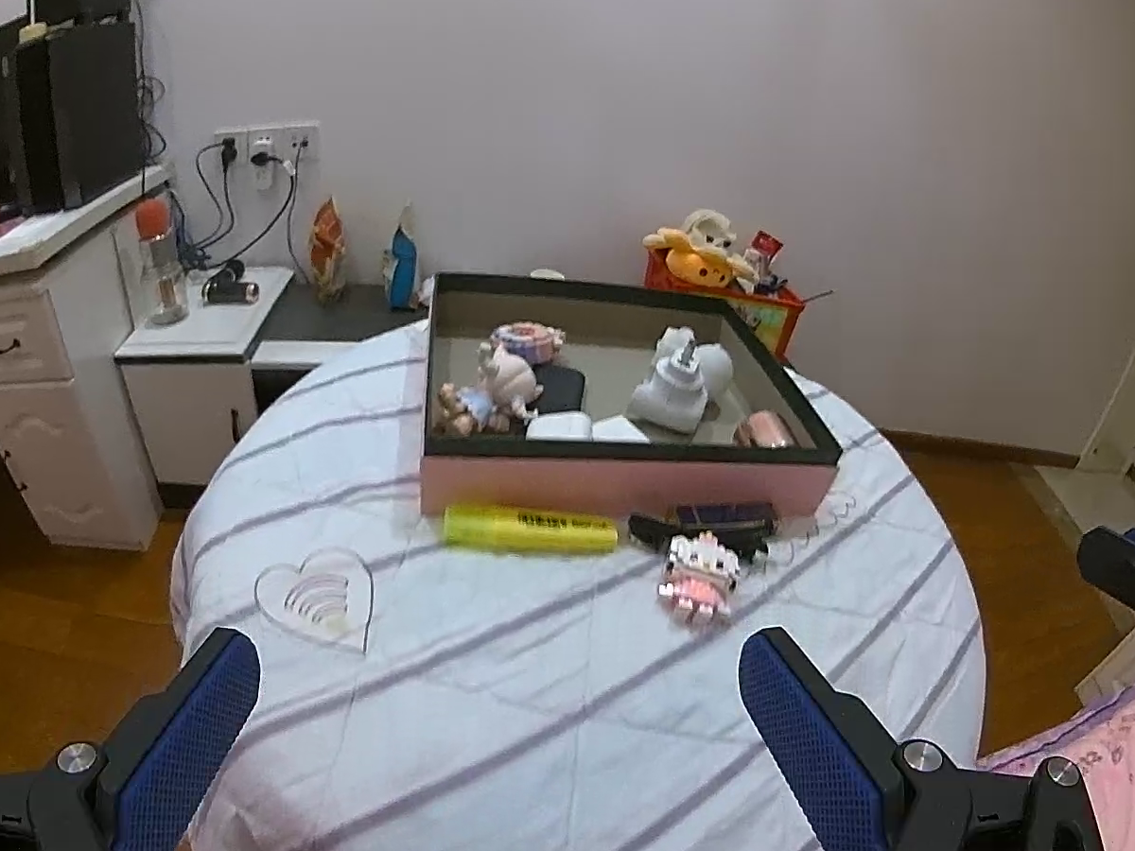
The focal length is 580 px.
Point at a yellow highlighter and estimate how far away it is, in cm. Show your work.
Location: (530, 527)
Edge pixels: (440, 527), (619, 535)
Size in the image = sqrt((619 - 440)^2 + (535 - 527)^2) = 179 px
True size ≈ 10.6 cm
Distance from the camera = focal length * true size / size in the image = 580 * 10.6 / 179 = 34.3 cm
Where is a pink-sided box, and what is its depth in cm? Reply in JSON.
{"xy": [621, 482], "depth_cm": 34.9}
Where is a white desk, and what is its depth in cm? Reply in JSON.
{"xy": [26, 316], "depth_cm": 73.7}
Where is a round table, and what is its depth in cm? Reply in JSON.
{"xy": [554, 740], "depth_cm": 24.8}
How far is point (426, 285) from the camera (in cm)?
128.9
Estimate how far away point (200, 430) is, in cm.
112.1
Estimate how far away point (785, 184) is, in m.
1.19
